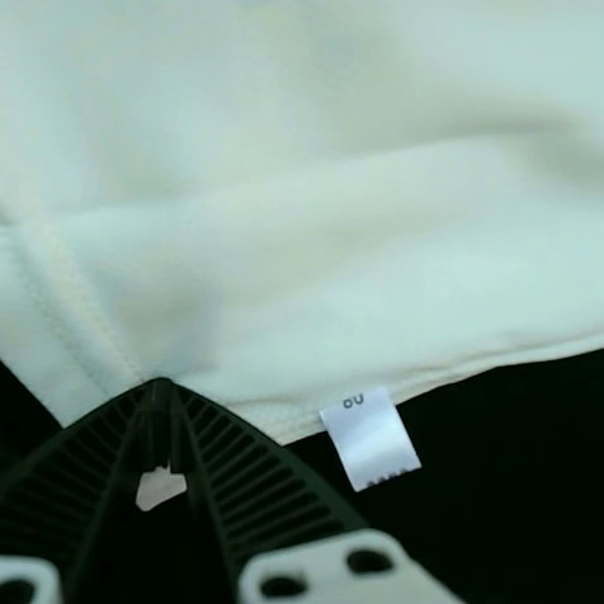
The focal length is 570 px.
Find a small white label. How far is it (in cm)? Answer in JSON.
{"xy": [368, 432], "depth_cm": 14.5}
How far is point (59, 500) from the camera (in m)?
0.094
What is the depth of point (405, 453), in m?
0.146
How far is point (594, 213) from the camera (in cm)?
14.7
